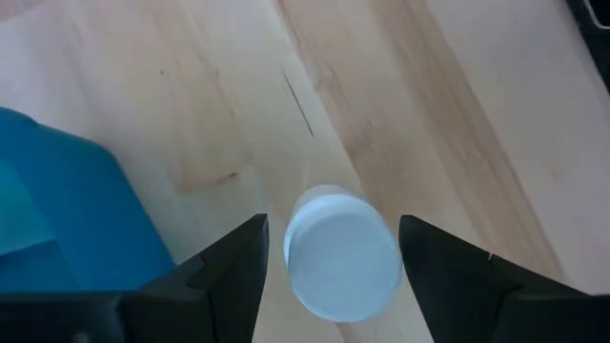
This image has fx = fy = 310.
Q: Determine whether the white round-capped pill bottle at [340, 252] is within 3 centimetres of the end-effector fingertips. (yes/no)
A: Yes.
